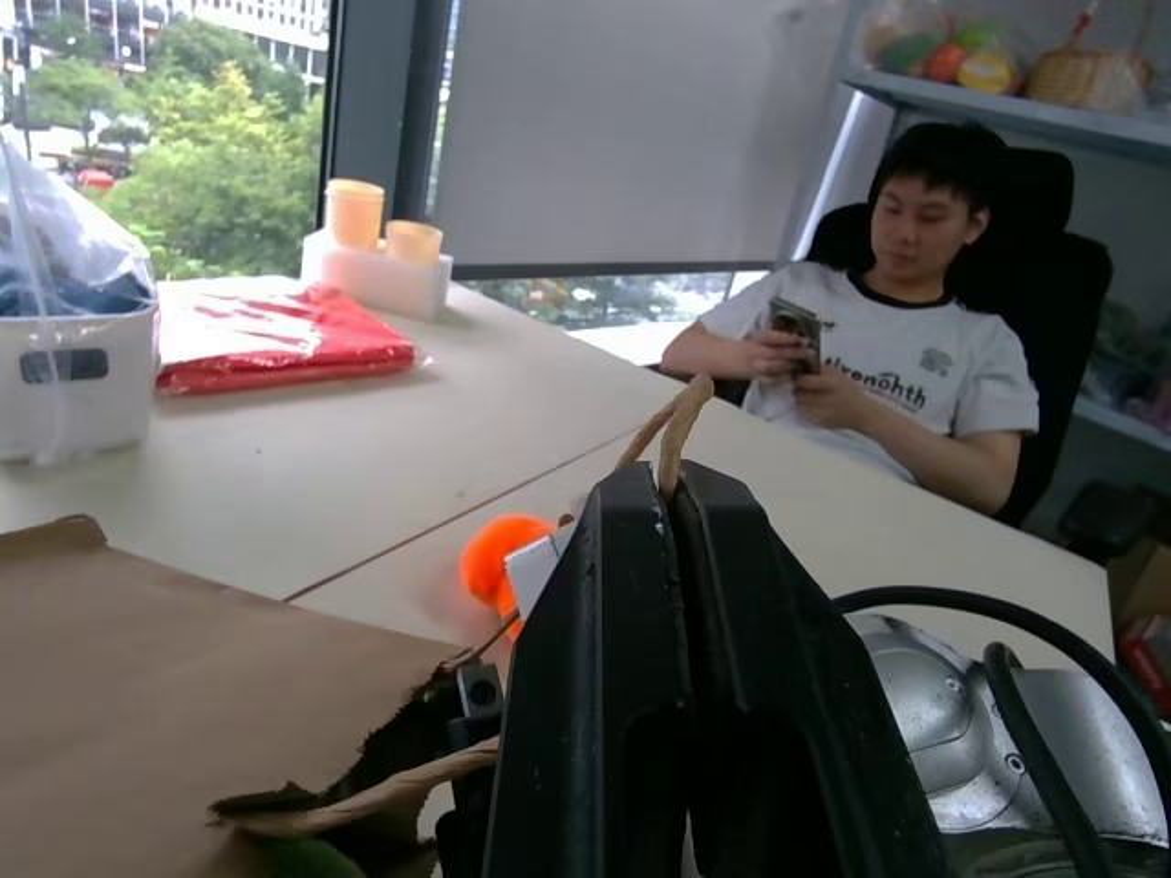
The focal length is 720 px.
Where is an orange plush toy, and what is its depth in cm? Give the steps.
Location: (505, 535)
Endpoints: (479, 599), (522, 516)
Size in the image = sqrt((522 - 479)^2 + (599 - 516)^2) = 93 px
True size: about 5.0 cm
Depth = focal length * true size / size in the image = 720 * 5.0 / 93 = 38.7 cm
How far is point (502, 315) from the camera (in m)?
0.865
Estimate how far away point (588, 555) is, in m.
0.074
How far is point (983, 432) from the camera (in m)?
0.954
